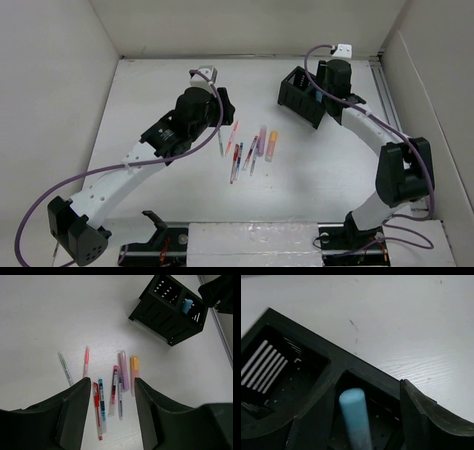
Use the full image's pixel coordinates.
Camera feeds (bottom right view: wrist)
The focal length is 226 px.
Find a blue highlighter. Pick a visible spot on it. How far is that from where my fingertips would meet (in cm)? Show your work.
Where the fingertips would meet: at (366, 385), depth: about 14.9 cm
Blue highlighter: at (356, 425), depth: about 21.2 cm
Ahead = object depth - fingertip depth = 21.2 - 14.9 = 6.3 cm
Right of the fingertips: about -1.2 cm
Down from the fingertips: about 4.7 cm
Total distance = sqrt(ahead^2 + right^2 + down^2) = sqrt(6.3^2 + (-1.2)^2 + 4.7^2) = 8.0 cm
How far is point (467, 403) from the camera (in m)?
0.326
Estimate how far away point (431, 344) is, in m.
0.355
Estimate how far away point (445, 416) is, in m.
0.084
